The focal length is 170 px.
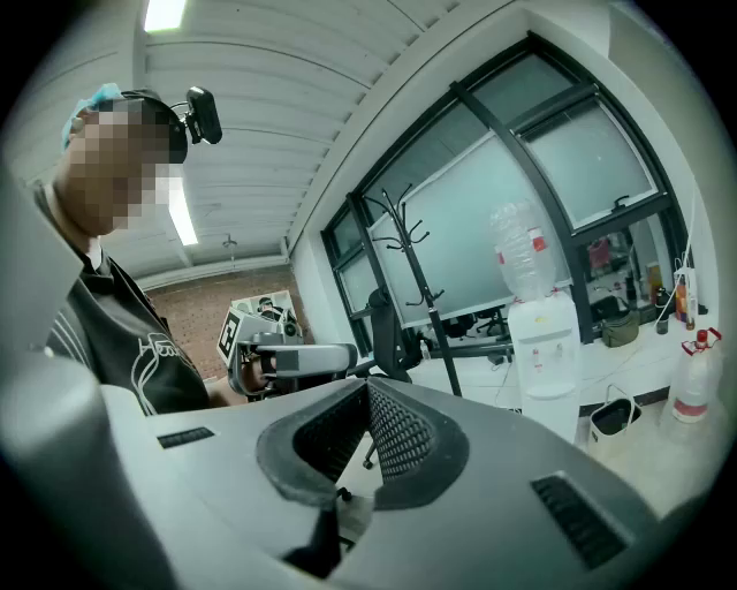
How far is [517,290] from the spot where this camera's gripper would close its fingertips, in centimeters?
90.6

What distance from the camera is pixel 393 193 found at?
1.789 meters

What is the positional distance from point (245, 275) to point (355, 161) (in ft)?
9.165

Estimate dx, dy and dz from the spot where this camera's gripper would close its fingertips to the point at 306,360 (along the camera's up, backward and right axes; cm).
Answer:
(-1.0, -4.5, -4.9)

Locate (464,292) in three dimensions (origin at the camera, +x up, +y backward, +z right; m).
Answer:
(0.005, -1.388, 0.849)

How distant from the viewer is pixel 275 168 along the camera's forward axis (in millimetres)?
1614

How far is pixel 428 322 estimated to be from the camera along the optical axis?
5.683 feet

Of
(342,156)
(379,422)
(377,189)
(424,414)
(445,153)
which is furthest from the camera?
(377,189)

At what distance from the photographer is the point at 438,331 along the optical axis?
890 mm

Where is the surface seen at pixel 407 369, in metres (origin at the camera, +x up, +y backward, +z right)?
(-0.790, -1.680, 0.416)

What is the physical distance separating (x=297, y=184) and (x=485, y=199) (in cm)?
218.2

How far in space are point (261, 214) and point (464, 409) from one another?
2.986m

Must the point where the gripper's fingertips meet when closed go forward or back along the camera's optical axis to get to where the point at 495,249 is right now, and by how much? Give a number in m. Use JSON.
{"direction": "forward", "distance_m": 0.587}

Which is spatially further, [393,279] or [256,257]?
[256,257]

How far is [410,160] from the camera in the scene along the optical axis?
151.7 cm

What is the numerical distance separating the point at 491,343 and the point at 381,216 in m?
1.791

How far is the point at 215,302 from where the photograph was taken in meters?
2.509

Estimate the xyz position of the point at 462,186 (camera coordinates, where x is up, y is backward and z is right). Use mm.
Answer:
(868, -1178, 778)

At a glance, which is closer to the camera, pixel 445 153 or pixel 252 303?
pixel 445 153

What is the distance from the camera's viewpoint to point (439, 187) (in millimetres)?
1330

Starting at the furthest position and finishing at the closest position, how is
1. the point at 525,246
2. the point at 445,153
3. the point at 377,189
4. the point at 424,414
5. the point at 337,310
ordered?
1. the point at 337,310
2. the point at 377,189
3. the point at 445,153
4. the point at 525,246
5. the point at 424,414

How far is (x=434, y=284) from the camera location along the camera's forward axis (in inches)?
63.04

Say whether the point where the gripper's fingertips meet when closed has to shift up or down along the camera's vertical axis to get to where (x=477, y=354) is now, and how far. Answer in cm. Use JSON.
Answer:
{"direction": "down", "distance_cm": 49.1}

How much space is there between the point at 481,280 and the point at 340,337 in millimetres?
2028

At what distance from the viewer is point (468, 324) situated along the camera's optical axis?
2.062 meters

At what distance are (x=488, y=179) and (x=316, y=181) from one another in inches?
78.11

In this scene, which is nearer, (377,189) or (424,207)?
(424,207)
